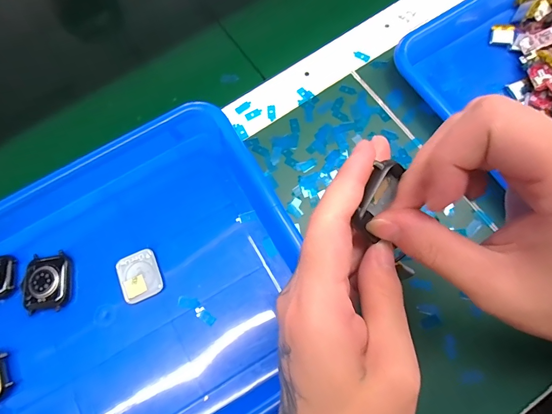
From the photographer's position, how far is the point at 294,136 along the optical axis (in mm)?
321

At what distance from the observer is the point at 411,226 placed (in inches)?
6.09

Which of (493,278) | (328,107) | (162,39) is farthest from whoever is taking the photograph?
(162,39)

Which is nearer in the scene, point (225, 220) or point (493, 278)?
point (493, 278)

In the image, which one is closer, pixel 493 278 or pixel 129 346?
pixel 493 278

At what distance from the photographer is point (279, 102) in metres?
0.331

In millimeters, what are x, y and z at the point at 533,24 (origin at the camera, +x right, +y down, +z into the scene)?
(247, -174, 329)

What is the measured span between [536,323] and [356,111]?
0.755ft

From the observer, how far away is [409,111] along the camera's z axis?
0.323 meters

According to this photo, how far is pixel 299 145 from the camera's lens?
317 millimetres

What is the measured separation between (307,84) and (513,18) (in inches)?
8.20

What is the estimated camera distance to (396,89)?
0.329 metres

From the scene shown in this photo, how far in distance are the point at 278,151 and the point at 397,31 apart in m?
0.176

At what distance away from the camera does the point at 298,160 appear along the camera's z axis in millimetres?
312

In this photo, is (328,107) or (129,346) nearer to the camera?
(129,346)

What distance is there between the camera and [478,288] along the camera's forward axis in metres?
0.146

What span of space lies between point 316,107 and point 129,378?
11.05 inches

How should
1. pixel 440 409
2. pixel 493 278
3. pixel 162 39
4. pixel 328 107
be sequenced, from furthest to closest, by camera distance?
pixel 162 39 > pixel 328 107 > pixel 440 409 > pixel 493 278

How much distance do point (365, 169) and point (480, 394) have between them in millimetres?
215

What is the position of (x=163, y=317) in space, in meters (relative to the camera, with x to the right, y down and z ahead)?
(-0.091, 0.089, 0.277)

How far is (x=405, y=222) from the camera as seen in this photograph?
0.155 metres

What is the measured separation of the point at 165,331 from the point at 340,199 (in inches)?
7.91

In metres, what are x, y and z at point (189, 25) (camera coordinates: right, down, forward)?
(-0.578, -1.219, 2.309)
